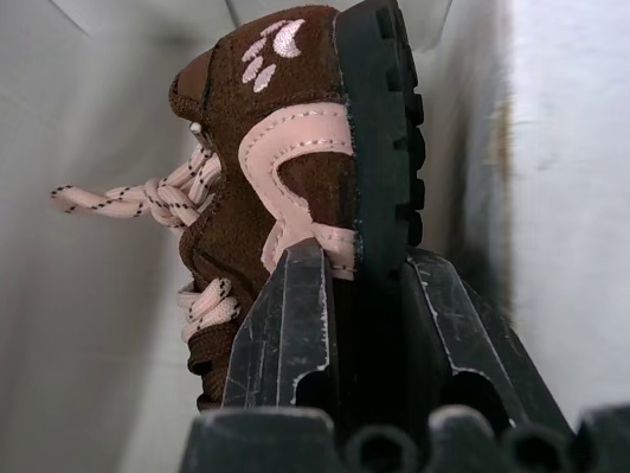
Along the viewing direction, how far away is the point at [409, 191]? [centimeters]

Roughly 9.0 centimeters.

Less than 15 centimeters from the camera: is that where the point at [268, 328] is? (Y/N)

Y

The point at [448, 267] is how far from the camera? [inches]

Depth: 3.4 inches.

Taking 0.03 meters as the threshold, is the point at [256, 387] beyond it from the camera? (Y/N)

Y

